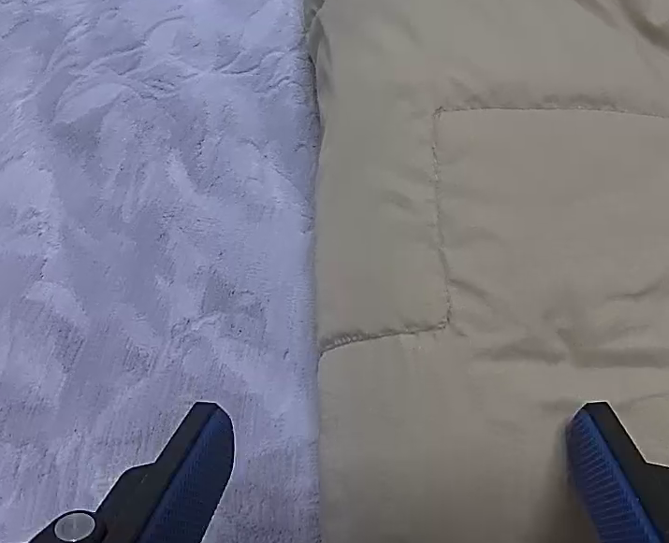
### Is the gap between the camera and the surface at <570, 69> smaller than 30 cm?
Yep

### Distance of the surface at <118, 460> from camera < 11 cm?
Nope

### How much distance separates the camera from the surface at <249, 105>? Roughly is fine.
25 cm

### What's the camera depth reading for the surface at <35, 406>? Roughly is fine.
20 cm

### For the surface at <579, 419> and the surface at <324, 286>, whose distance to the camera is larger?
The surface at <324, 286>

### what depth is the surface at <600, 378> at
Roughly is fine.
12 cm

